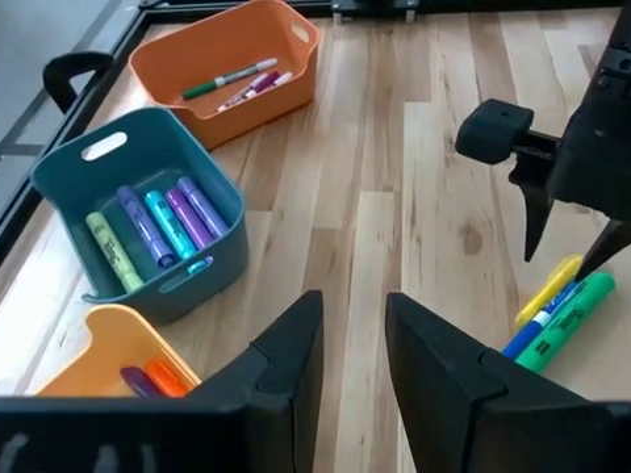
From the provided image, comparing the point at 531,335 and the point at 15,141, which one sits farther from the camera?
the point at 15,141

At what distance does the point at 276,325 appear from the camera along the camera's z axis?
0.083m

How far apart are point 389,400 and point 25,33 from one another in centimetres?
334.7

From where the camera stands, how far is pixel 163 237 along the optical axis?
1.388ft

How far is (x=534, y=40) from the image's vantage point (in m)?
0.564

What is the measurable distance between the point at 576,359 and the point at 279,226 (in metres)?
0.281

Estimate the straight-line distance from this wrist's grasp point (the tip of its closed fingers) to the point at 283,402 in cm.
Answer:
5.7

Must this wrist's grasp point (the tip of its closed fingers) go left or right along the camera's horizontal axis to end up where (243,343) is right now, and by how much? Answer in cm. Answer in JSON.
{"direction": "left", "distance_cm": 7.3}

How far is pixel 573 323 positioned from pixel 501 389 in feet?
1.045

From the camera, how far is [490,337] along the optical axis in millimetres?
341

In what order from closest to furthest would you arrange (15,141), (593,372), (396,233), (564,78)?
(593,372), (396,233), (564,78), (15,141)

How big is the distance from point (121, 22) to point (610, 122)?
3034 mm

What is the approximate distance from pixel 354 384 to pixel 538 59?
0.475m

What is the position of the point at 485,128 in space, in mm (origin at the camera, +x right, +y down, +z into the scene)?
(116, -74, 289)

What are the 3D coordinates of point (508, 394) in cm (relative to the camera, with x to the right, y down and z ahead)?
(2.7, 2.2, 5.9)

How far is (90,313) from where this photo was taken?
11.95 inches

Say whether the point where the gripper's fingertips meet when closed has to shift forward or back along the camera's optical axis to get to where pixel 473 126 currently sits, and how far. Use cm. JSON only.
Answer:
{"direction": "forward", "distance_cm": 18.3}

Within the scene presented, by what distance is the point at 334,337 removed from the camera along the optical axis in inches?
14.01

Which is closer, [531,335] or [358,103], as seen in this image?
[531,335]

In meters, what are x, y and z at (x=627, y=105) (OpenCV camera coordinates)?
(0.171, -0.071, 0.228)

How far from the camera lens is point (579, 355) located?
0.324m

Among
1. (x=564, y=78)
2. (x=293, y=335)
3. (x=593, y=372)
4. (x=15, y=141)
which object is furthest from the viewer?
(x=15, y=141)

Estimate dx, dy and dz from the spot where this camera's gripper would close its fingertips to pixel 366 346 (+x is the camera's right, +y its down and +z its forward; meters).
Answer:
(0.030, 0.070, 0.239)

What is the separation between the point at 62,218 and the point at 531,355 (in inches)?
16.55

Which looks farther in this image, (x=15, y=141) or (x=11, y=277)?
(x=15, y=141)

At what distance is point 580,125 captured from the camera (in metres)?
0.234

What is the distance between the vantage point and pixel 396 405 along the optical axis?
319 mm
